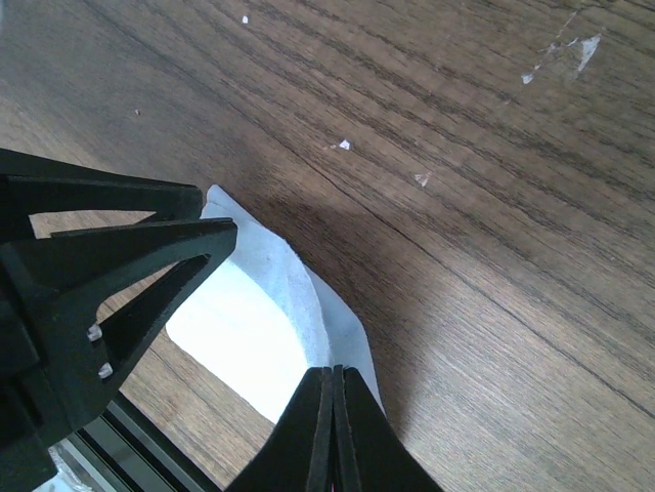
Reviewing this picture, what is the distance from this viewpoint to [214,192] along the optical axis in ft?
0.60

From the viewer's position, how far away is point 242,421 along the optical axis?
0.21 metres

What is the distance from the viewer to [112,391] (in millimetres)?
126

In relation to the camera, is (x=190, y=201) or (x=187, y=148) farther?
(x=187, y=148)

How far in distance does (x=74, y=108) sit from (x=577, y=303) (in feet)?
0.83

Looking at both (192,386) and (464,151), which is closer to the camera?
(464,151)

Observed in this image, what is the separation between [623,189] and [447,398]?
0.10 m

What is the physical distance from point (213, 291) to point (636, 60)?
18.4cm

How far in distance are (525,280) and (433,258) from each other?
33 mm

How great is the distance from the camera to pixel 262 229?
0.18m

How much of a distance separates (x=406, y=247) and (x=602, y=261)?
0.07 m

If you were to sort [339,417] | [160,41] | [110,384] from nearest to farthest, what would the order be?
[339,417]
[110,384]
[160,41]

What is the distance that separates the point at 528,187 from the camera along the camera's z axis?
0.14m

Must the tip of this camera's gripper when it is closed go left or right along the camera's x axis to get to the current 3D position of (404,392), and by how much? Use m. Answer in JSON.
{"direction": "right", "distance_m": 0.032}

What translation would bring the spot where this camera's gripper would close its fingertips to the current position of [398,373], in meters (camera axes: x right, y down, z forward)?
(0.029, 0.019, 0.073)

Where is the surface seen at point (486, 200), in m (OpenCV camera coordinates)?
(0.058, -0.016, 0.143)

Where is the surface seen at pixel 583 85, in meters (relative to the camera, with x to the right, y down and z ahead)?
(0.083, -0.051, 0.127)

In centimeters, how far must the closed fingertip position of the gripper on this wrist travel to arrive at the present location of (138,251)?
6.5

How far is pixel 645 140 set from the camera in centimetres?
12.3

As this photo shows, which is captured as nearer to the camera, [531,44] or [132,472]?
[531,44]

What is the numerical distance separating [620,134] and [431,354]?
101mm

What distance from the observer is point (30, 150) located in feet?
0.76

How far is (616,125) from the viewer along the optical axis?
12.5 centimetres

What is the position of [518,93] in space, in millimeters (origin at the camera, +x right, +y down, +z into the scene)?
(65, -51, 134)

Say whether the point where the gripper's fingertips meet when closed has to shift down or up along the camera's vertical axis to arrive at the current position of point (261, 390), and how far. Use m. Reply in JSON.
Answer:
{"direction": "down", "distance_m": 0.037}

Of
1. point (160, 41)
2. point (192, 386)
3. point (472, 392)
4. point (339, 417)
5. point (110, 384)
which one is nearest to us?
point (339, 417)

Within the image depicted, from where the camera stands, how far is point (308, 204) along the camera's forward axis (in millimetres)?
170
